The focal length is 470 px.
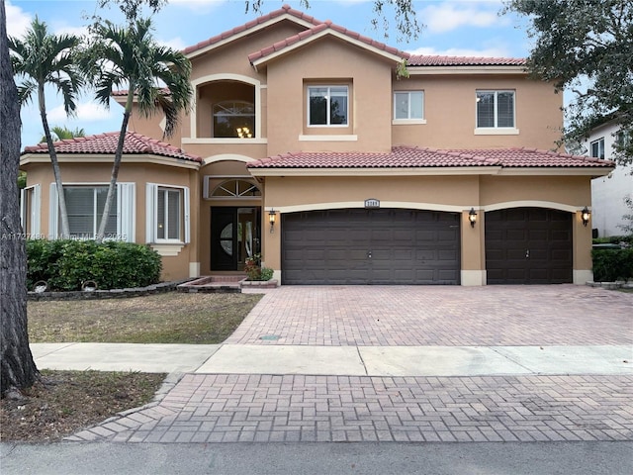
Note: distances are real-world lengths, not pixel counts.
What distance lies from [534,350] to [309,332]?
3775 mm

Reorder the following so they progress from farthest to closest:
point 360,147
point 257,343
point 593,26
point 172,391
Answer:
point 360,147, point 593,26, point 257,343, point 172,391

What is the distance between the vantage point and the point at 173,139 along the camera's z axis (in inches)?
712

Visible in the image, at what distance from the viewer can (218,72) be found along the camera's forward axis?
59.4 feet

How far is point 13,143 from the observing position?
16.2 ft

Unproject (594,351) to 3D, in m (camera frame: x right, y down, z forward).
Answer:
(4.29, 1.76, 7.18)

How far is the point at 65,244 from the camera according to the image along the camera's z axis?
43.8 ft

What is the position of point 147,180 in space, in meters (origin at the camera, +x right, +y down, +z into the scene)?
(-5.61, -1.89, 15.50)

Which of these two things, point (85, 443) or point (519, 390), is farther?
point (519, 390)

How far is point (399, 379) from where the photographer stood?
5883 mm

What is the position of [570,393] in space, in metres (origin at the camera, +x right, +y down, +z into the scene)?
(2.93, 1.80, 5.38)

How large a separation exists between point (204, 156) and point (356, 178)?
6.12 metres

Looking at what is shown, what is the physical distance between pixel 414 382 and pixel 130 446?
10.9ft

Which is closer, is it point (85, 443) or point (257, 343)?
point (85, 443)

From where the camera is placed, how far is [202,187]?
1827 centimetres

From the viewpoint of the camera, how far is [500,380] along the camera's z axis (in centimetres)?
585

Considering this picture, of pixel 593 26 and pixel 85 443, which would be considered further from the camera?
pixel 593 26

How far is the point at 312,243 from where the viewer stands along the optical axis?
51.9 ft

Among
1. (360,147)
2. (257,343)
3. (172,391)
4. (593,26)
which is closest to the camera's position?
(172,391)

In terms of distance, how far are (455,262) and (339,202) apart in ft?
14.4

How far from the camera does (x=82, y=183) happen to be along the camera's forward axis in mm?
15242

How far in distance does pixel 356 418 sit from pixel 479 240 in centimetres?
1211

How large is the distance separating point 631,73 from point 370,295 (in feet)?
30.9
